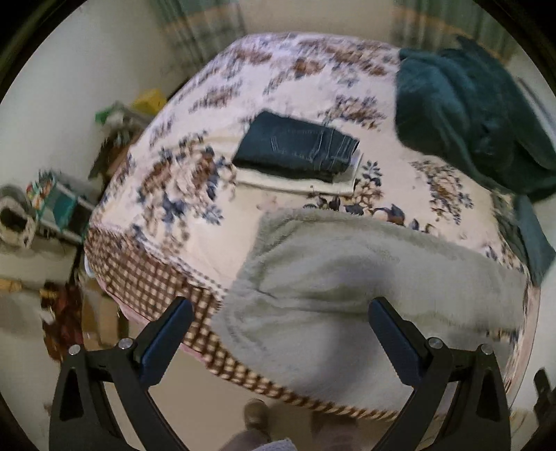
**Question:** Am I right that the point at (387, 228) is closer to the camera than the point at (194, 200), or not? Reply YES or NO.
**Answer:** YES.

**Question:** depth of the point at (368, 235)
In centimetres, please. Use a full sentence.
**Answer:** The depth of the point at (368, 235) is 45.9cm.

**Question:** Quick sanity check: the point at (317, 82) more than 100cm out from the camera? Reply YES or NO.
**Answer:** NO.

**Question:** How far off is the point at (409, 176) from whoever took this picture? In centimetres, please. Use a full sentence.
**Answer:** In this image, the depth of the point at (409, 176) is roughly 50.1cm.

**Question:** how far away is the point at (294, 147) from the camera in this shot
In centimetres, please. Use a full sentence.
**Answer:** The scene depth at the point at (294, 147) is 46.3cm.

